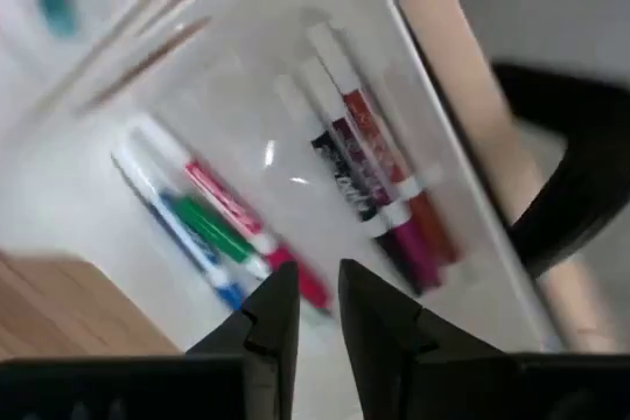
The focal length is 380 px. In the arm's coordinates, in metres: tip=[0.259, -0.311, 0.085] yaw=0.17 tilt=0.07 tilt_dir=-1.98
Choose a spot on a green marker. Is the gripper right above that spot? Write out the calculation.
Green marker: at (202, 219)
Going straight down, the gripper lands at: (313, 180)
Error right in the image ≈ -0.057 m
Error up in the image ≈ -0.024 m
Image right, in the arm's axes = (cos(yaw), sin(yaw)) = (cos(0.17), sin(0.17)) = (0.986, 0.169)
Image up, in the arm's axes = (-sin(yaw), cos(yaw)) = (-0.169, 0.986)
Move = error right * image right + error up * image up = -0.057 * (0.986, 0.169) + (-0.024) * (-0.169, 0.986) = (-0.052, -0.033) m
Goal = tip + move = (0.259, -0.311) + (-0.052, -0.033) = (0.207, -0.344) m
Distance to move = sqrt((-0.052)^2 + (-0.033)^2) = 0.062 m
Lined up (within 0.02 m)? 0.062 >= 0.02, so no
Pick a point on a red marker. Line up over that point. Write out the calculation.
Red marker: at (236, 211)
Going straight down, the gripper lands at: (313, 180)
Error right in the image ≈ -0.039 m
Error up in the image ≈ -0.019 m
Image right, in the arm's axes = (cos(yaw), sin(yaw)) = (cos(0.17), sin(0.17)) = (0.986, 0.169)
Image up, in the arm's axes = (-sin(yaw), cos(yaw)) = (-0.169, 0.986)
Move = error right * image right + error up * image up = -0.039 * (0.986, 0.169) + (-0.019) * (-0.169, 0.986) = (-0.035, -0.025) m
Goal = tip + move = (0.259, -0.311) + (-0.035, -0.025) = (0.224, -0.336) m
Distance to move = sqrt((-0.035)^2 + (-0.025)^2) = 0.043 m
Lined up before the move (within 0.02 m)? 0.043 >= 0.02, so no
